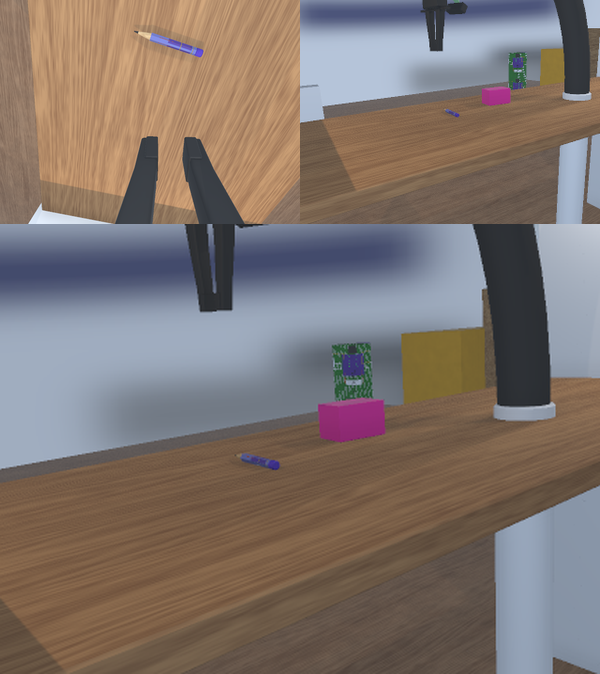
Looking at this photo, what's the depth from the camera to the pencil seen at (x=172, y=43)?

10.2 inches.

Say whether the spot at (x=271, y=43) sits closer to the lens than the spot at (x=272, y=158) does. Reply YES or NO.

YES.

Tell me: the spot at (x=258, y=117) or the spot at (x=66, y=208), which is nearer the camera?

The spot at (x=258, y=117).

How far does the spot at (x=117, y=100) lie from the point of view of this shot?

12.5 inches.

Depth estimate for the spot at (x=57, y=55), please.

11.3 inches.

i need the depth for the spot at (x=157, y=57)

11.0 inches.

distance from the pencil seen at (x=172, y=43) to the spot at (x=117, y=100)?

4.9 inches.

